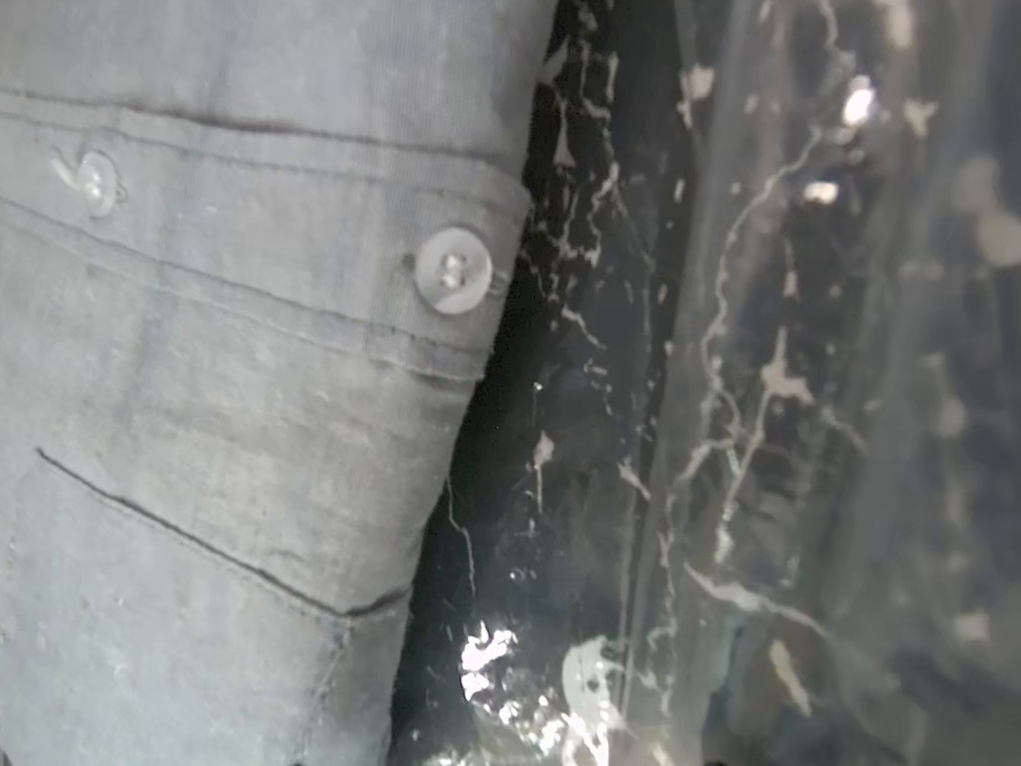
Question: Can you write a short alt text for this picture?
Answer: Buttoned grey cloth next to glossy dark material with pale streaks.

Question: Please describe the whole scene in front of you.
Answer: Grey cloth with stitched seams and round, pale buttons fills the left side. To its right is a dark, glossy material covered in pale, branching lines and flecks, with bright reflections in places. The right edge looks blurry.

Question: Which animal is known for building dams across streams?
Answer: The beaver.

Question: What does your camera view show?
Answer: It shows a close-up of grey fabric with buttons beside a shiny, dark surface with pale, cracked-looking markings.

Question: Please tell me the depth of the button at pixel (454, 268) as seen from the camera. Answer in cm.
Answer: Approx. 10.0 cm

Question: Judging by the image, how wide do you think the button at pixel (454, 268) is? Answer in cm.
Answer: Approx. 1.3 cm

